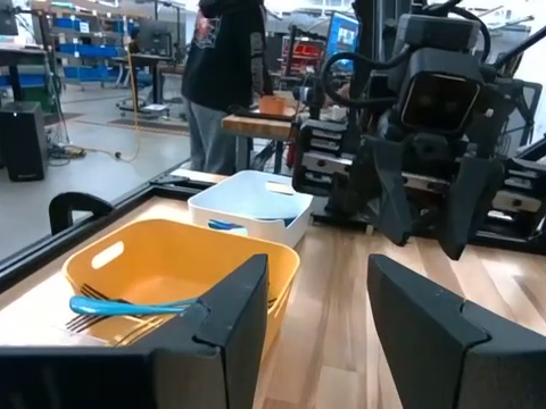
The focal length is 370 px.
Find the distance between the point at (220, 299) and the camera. 7.5 centimetres
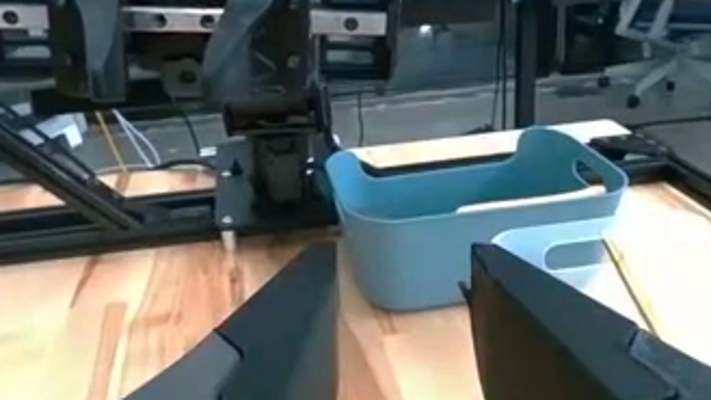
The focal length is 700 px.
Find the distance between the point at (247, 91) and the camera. 26.7 centimetres
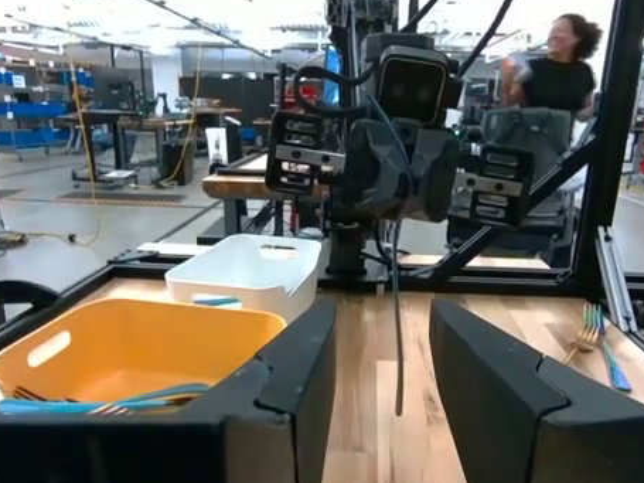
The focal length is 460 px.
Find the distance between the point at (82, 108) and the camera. 513.5 centimetres
